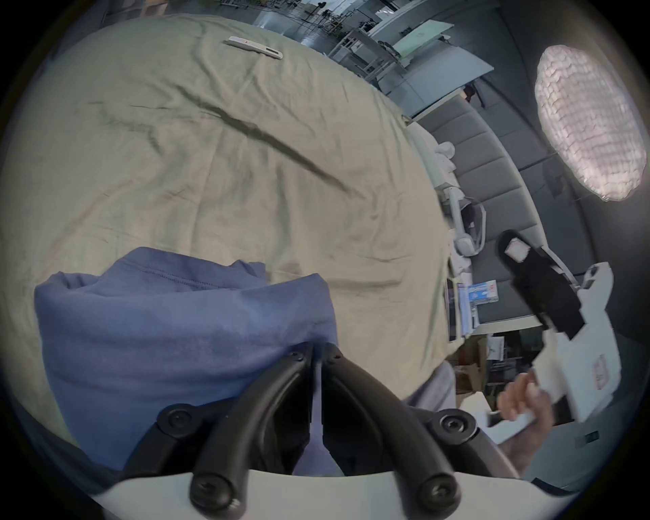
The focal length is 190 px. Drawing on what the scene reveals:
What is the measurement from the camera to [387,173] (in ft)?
1.259

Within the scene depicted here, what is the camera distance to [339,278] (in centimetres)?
22.4

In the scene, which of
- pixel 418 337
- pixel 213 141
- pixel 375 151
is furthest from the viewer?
pixel 375 151

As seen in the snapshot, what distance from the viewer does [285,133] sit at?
9.22 inches

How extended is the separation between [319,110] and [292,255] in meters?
0.316

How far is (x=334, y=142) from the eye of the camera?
0.985ft

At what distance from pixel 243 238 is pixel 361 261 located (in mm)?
153

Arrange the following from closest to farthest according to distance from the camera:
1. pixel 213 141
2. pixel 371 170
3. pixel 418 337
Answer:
pixel 213 141 < pixel 418 337 < pixel 371 170

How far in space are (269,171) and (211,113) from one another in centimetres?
12.1

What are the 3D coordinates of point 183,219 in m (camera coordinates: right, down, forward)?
(-0.123, -0.036, 0.136)

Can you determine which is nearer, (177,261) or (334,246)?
(177,261)

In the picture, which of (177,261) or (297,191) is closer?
(177,261)

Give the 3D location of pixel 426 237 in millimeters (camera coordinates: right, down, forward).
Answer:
(241, -56, 416)

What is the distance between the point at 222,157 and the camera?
17.0 cm

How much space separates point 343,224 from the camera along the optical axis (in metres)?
0.253

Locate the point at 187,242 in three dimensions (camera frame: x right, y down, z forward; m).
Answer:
(-0.115, -0.016, 0.135)

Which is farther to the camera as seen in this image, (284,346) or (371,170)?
(371,170)

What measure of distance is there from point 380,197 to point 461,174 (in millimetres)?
673

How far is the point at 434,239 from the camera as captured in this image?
1.458 feet

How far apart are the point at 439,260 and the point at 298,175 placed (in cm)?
39.4

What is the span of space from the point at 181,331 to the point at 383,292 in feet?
0.805

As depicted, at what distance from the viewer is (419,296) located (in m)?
0.329

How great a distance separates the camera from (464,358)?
1.406 meters
